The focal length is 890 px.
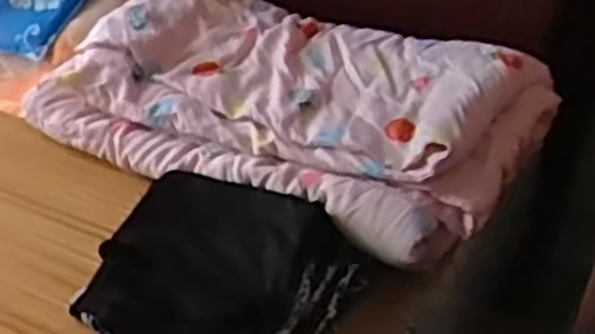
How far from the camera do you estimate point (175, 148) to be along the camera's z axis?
1.007 m

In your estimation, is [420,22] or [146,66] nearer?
[146,66]

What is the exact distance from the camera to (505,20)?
1.161m

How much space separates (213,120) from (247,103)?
0.142 feet

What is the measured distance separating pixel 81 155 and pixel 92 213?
10.1cm

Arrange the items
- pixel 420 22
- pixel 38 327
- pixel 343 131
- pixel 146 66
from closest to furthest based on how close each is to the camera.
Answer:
pixel 38 327, pixel 343 131, pixel 146 66, pixel 420 22

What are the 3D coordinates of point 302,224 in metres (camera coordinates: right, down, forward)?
(0.004, 0.056, 0.880)

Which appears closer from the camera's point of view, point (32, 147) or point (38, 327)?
point (38, 327)

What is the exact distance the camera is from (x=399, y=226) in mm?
872

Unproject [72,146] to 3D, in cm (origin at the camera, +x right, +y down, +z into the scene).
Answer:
(-27.5, -2.5, 106.5)

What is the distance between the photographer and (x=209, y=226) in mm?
902

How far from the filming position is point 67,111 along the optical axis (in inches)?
41.63

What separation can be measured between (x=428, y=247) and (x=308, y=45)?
0.332 m

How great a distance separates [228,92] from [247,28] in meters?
0.120

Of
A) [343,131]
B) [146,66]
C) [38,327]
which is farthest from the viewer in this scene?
[146,66]

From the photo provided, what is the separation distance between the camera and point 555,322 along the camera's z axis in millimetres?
1241

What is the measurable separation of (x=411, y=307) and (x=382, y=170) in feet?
0.450

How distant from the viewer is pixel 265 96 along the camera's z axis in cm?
101.3

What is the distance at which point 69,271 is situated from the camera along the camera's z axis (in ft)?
2.980

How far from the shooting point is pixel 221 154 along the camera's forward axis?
0.978 metres

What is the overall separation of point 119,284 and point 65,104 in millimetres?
320

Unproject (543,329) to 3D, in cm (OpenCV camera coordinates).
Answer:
(32.9, 21.9, 125.9)
